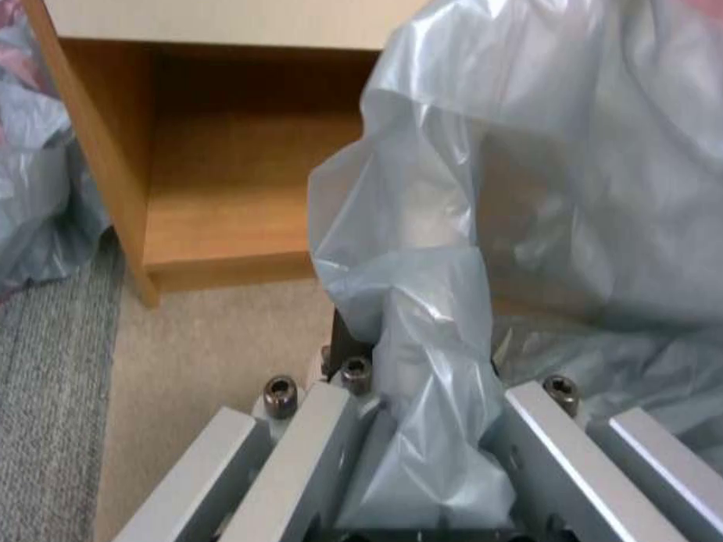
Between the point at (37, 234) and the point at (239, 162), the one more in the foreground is the point at (37, 234).
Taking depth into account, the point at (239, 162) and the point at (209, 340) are 18.6 cm apart.
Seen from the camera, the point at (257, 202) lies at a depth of 49.9 cm.
